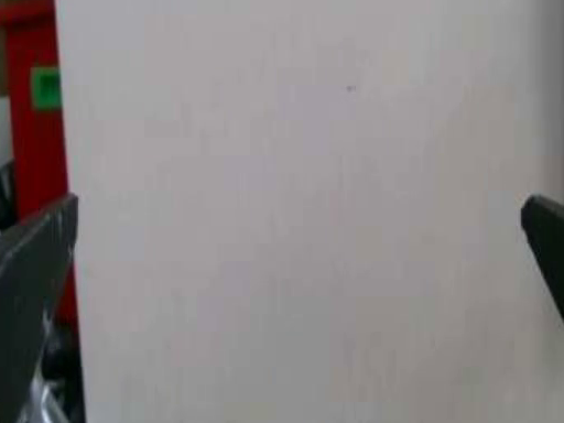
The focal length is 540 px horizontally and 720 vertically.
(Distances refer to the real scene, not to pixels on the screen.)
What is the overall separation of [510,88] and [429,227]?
102mm

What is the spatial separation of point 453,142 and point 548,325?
0.135m

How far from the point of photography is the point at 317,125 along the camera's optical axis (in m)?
0.454

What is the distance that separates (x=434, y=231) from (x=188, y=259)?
218mm

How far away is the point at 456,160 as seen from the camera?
438 millimetres

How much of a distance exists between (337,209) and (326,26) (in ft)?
0.376

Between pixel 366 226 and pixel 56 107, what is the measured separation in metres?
0.414

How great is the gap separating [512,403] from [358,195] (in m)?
0.183

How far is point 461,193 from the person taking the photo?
44.1cm

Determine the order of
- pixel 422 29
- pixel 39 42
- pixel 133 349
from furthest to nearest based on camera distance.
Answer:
1. pixel 39 42
2. pixel 133 349
3. pixel 422 29

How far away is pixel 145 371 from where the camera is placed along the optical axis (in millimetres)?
524

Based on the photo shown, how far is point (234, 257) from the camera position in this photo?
1.600 feet

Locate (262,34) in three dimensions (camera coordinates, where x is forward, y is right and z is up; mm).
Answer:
(451, -17, 112)

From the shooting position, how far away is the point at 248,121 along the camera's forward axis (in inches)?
18.33

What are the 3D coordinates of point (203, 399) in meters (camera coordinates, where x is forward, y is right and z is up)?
(0.516, -0.077, -0.136)

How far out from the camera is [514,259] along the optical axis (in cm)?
44.2

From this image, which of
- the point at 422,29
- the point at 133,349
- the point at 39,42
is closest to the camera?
the point at 422,29

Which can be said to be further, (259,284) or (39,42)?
(39,42)

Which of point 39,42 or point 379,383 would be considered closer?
point 379,383

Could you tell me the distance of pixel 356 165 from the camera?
1.488 ft

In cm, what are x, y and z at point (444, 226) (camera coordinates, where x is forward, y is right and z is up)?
(44.7, 13.2, -0.9)

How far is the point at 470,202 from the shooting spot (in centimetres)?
44.0
